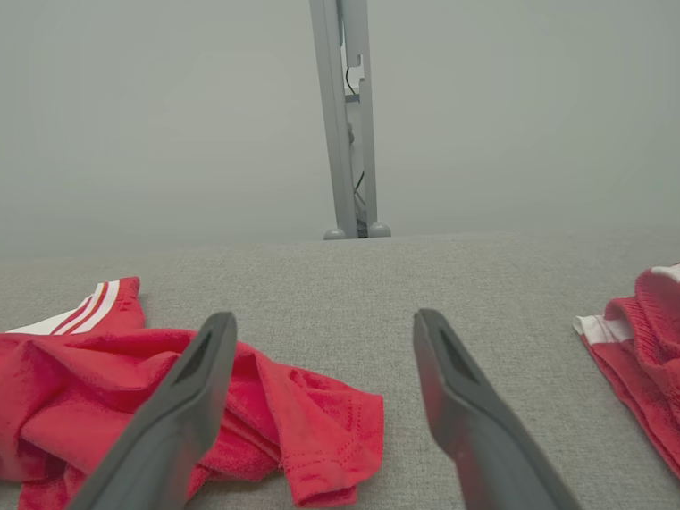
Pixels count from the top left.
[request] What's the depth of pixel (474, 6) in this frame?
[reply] 60.1 cm or so.
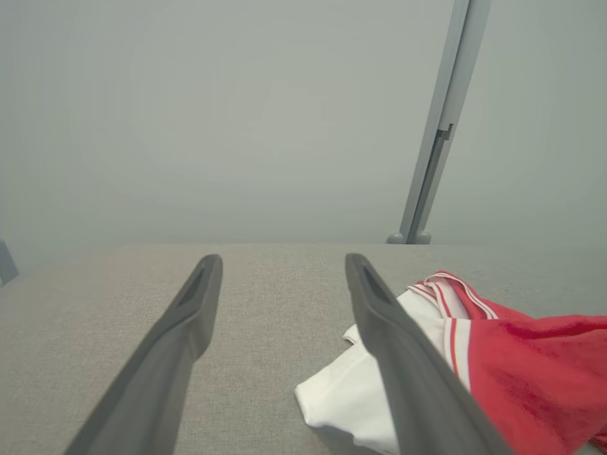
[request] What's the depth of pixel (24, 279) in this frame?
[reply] 35.3 cm or so.
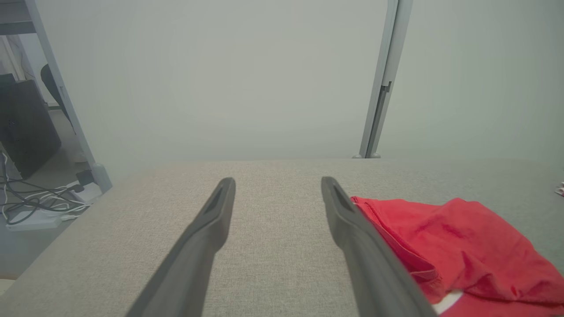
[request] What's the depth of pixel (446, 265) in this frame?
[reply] 19.8 cm or so.
